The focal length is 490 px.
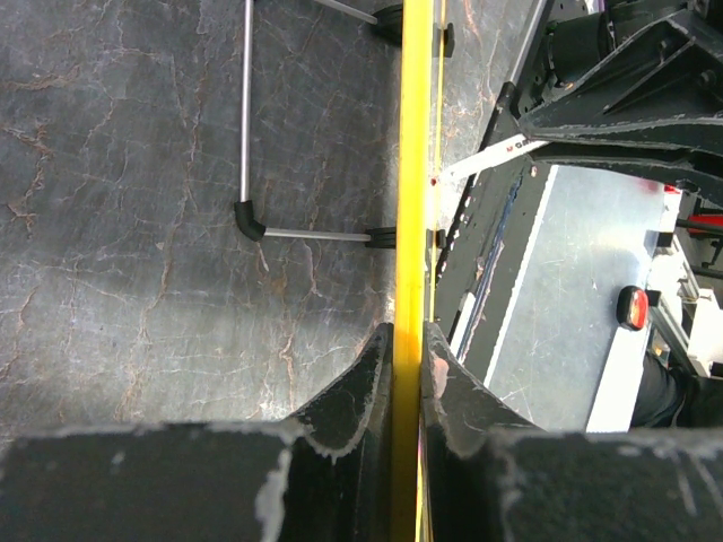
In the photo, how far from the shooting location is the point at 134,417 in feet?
0.883

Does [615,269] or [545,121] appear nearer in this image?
[545,121]

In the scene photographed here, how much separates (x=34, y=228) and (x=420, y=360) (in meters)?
0.206

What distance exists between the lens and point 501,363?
498 mm

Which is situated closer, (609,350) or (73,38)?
(73,38)

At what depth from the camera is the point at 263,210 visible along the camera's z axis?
1.011ft

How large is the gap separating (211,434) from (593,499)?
0.089 ft

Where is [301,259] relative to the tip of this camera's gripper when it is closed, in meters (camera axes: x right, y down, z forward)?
(-0.053, -0.027, 0.180)

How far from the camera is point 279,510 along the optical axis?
0.110 ft

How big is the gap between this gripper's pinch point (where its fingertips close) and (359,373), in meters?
0.046

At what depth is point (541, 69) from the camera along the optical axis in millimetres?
496

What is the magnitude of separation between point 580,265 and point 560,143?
0.426 m

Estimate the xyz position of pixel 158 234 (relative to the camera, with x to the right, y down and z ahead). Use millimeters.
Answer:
(-106, -19, 269)

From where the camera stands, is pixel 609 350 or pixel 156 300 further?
pixel 609 350

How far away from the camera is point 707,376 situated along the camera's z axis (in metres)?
0.981

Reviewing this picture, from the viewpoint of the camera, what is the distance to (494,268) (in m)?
0.476

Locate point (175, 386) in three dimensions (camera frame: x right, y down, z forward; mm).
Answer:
(-102, 64, 282)

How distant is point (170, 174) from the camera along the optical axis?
27.1 cm

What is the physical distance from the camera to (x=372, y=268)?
1.220ft

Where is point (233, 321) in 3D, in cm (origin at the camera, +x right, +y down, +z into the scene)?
(-7.6, 3.0, 30.2)

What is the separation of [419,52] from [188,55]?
212mm

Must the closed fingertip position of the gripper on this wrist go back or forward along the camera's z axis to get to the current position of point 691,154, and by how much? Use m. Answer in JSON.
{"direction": "forward", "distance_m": 0.051}

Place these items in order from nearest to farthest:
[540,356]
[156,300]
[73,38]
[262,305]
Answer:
[73,38]
[156,300]
[262,305]
[540,356]

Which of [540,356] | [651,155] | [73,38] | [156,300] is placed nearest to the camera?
[651,155]

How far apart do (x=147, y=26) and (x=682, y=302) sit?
3.311 ft

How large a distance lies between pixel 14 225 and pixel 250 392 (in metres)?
0.152

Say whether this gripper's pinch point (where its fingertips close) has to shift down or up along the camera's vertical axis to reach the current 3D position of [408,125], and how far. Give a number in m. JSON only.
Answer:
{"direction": "up", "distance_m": 0.049}
